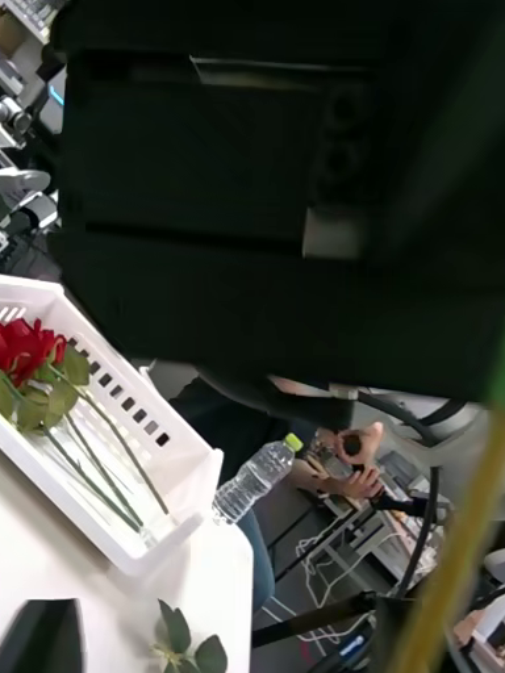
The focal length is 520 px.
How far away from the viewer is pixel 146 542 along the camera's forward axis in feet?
1.984

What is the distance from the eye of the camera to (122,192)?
0.085m

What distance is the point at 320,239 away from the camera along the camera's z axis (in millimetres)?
79

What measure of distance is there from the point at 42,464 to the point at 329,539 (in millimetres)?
3817

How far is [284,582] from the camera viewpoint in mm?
3239

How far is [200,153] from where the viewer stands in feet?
0.265

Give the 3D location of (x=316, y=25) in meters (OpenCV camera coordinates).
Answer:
(0.009, -0.042, 0.071)

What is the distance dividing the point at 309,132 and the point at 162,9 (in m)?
0.028

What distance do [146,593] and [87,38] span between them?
59.6cm

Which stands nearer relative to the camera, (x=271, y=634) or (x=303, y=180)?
(x=303, y=180)

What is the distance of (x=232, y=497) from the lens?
3.010 ft

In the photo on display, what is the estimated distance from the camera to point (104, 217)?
0.285ft

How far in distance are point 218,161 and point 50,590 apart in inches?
18.90

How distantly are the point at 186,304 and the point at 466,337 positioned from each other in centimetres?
4.4

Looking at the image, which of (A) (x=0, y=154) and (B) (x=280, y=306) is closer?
(B) (x=280, y=306)

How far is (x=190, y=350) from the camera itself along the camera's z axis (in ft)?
0.289

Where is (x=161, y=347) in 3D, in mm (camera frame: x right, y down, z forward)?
(-16, 2, 89)

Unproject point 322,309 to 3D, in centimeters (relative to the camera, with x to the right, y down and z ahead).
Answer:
(1.1, -0.4, 8.1)

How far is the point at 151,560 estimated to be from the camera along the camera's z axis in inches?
20.66

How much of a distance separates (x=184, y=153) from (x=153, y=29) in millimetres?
18

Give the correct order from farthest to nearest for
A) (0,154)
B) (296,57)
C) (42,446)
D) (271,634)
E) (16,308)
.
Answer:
(0,154) > (271,634) > (16,308) > (42,446) > (296,57)

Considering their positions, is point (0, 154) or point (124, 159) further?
point (0, 154)

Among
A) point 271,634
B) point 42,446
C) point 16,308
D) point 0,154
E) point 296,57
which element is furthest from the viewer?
point 0,154
